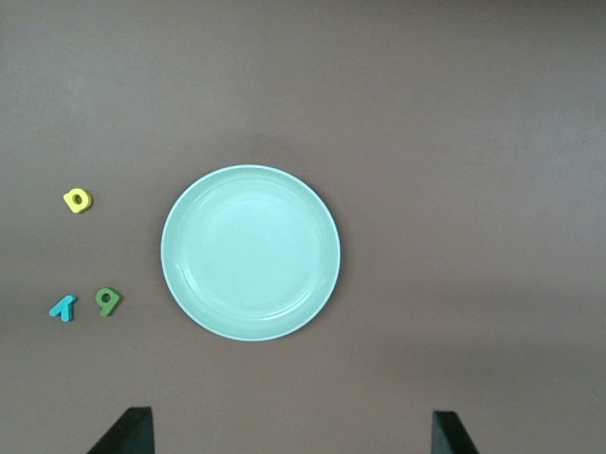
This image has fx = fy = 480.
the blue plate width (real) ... 19.7 cm.
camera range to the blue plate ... 54.6 cm.
